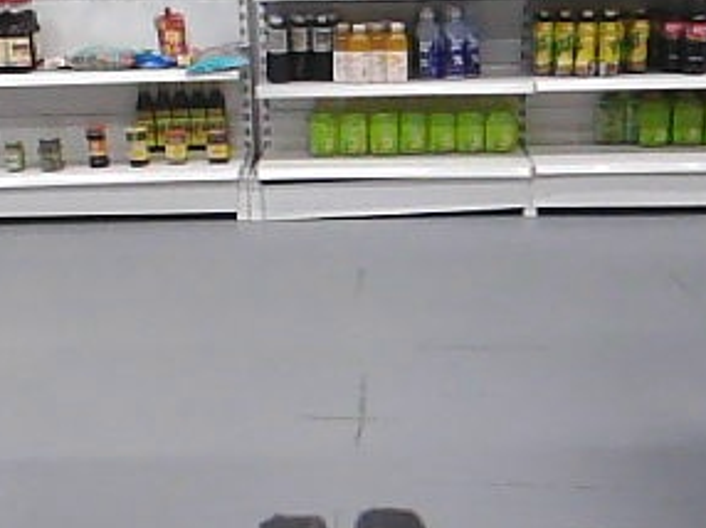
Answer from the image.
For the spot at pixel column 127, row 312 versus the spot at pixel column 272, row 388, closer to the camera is the spot at pixel column 272, row 388.
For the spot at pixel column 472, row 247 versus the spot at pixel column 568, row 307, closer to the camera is the spot at pixel column 568, row 307.
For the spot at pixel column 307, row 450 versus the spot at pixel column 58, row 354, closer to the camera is the spot at pixel column 307, row 450.
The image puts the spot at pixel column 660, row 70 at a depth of three hundred ninety-nine centimetres.
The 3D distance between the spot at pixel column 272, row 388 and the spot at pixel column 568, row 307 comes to eighty-seven centimetres.
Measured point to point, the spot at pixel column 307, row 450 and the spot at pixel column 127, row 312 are ninety-eight centimetres apart.
